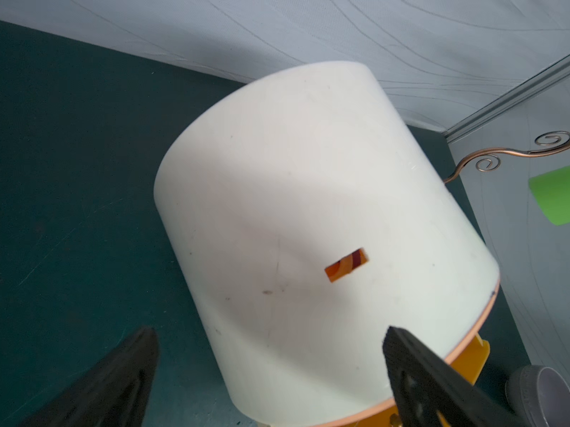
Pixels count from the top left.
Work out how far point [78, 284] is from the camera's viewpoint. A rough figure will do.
I'd estimate 25 cm.

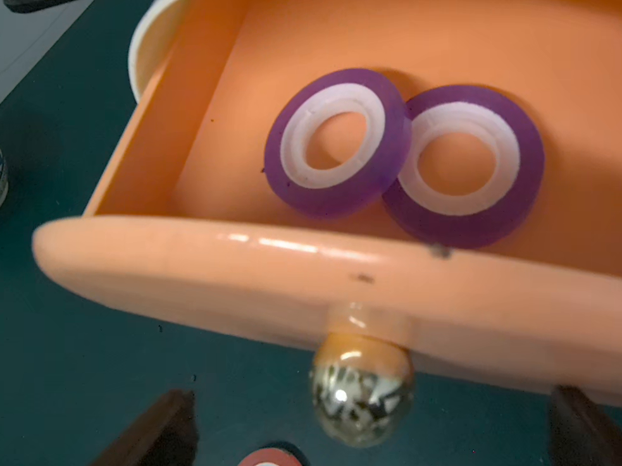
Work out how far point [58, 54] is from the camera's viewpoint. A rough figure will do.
I'd estimate 53 cm.

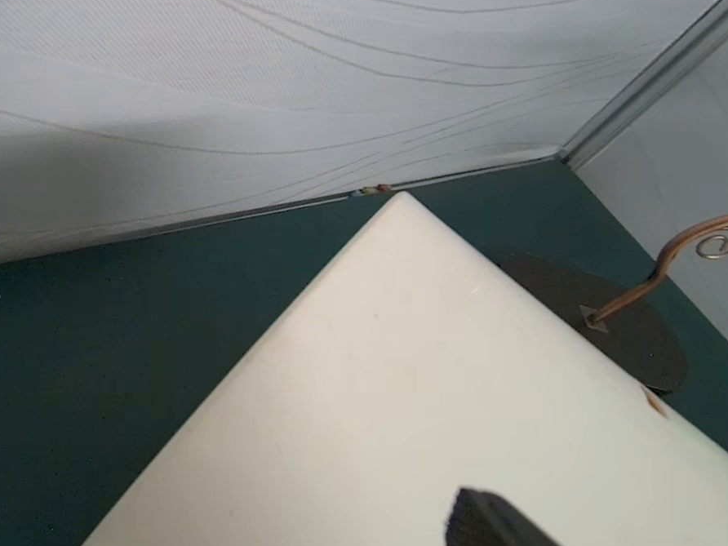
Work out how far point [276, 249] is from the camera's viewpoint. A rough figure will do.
I'd estimate 50 cm.

